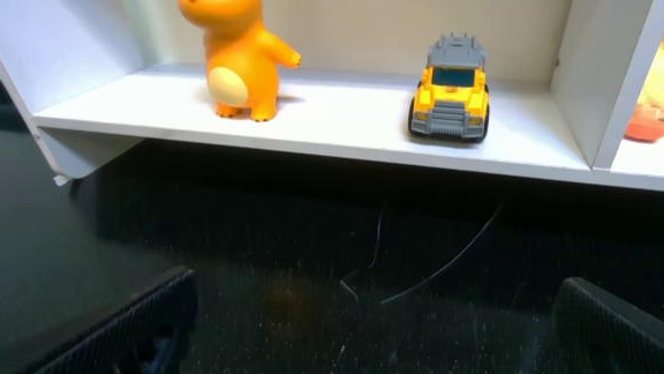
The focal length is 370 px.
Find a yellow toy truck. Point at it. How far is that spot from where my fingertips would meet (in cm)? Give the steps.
Where the fingertips would meet: at (358, 319), depth ≈ 9.6 cm
Yellow toy truck: at (451, 109), depth ≈ 27.9 cm
Ahead = object depth - fingertip depth = 27.9 - 9.6 = 18.3 cm
Right of the fingertips ≈ 7.0 cm
Down from the fingertips ≈ -8.9 cm
Straight-line distance = √(ahead² + right² + down²) = √(18.3² + 7.0² + (-8.9)²) = 21.5 cm
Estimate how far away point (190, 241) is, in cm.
35.0
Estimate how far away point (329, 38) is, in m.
0.464
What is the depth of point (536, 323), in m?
0.266
